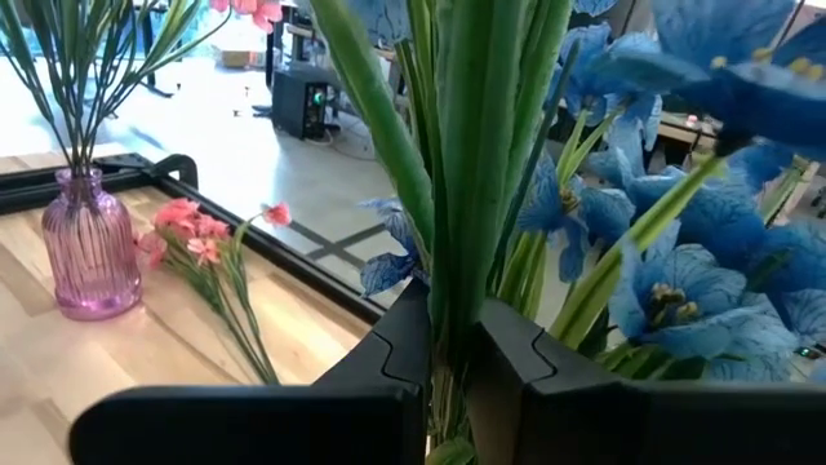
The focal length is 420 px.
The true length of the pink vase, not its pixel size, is 12.5 centimeters.
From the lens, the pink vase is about 34.1 centimeters away.
